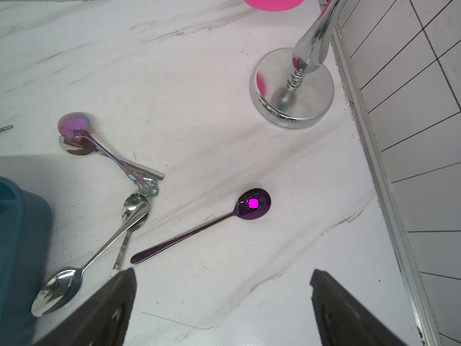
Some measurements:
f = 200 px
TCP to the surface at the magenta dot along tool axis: 16.7 centimeters
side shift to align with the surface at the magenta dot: Right by 4.2 centimeters
